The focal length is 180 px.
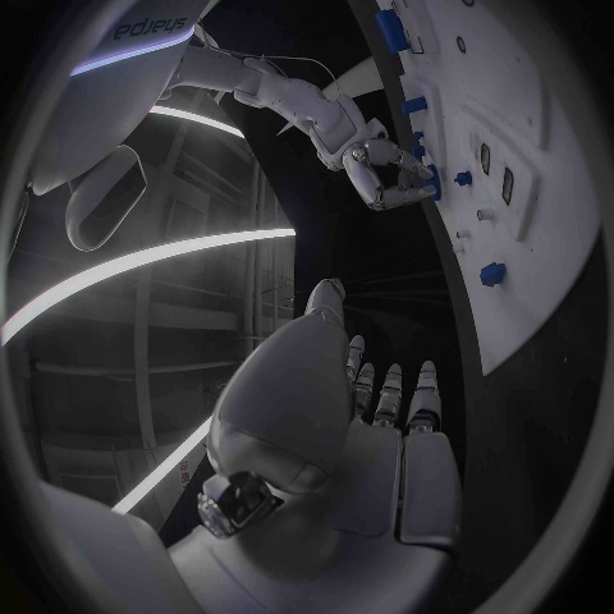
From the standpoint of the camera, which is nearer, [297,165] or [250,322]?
[297,165]

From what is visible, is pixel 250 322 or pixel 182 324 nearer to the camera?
pixel 182 324

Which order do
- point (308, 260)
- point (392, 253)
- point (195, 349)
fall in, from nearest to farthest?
point (392, 253)
point (308, 260)
point (195, 349)

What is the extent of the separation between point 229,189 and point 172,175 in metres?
0.889

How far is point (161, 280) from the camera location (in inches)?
64.32

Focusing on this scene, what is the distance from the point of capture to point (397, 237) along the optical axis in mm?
1057

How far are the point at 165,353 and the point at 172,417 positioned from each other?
689 mm

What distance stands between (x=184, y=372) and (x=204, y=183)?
6.846 ft

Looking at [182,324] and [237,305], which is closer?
[182,324]

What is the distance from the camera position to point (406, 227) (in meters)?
1.021

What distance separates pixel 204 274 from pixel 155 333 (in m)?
0.872

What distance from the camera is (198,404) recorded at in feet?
6.475

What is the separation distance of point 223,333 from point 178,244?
1.261 meters

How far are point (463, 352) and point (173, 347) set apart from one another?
2531 mm

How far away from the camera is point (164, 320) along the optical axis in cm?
145.5

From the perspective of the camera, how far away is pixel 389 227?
1.095 m

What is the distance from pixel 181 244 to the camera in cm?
123.1

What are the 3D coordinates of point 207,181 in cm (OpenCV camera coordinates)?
(-147.4, -145.8, 202.2)

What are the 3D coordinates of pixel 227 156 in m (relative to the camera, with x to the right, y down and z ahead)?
(-1.321, -1.918, 2.210)

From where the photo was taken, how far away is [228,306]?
2.268 metres

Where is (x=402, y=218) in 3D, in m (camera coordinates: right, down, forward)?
(0.626, -0.485, 1.034)

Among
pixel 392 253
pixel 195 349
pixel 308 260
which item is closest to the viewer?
pixel 392 253

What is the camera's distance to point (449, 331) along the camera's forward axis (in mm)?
697
